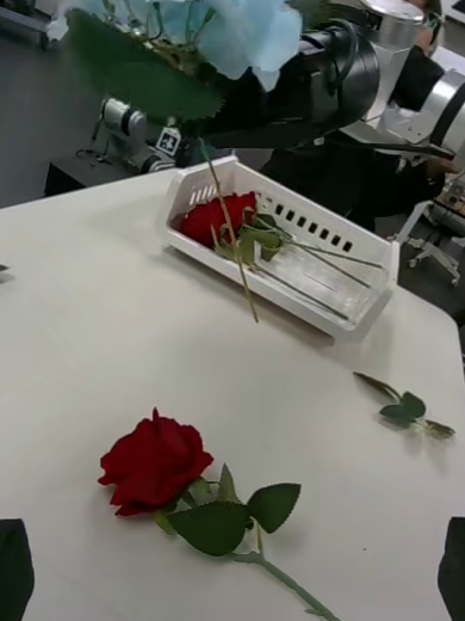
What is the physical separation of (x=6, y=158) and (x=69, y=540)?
2.723 m

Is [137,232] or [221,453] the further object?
[137,232]

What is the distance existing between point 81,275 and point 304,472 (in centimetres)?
36.0

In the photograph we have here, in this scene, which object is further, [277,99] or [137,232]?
[137,232]

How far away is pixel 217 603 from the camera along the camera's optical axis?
337 mm

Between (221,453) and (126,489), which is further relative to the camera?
(221,453)

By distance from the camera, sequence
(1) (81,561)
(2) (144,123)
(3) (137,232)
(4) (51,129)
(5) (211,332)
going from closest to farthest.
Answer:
(1) (81,561), (5) (211,332), (3) (137,232), (2) (144,123), (4) (51,129)

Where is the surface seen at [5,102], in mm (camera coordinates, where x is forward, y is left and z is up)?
(3259, 1602, 1471)

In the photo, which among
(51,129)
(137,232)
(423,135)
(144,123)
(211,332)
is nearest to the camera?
(423,135)

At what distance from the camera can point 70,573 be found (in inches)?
12.47

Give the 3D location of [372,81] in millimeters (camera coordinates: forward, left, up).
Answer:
(407, -125, 204)

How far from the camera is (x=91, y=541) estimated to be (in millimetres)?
339

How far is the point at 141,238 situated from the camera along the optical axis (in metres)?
0.745

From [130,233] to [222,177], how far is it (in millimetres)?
215

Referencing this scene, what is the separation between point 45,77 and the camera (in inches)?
164.23

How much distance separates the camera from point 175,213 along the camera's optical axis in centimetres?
72.8

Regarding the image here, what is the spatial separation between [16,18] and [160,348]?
575.8 cm

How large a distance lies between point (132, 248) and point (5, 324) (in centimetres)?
26.3

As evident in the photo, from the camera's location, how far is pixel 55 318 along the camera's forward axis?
1.692 ft

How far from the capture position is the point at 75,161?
2427mm

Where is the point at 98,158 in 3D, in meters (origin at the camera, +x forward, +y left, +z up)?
(2.660, 0.767, 0.873)

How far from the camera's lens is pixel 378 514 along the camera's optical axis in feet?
1.528

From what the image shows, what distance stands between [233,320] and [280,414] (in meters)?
0.172
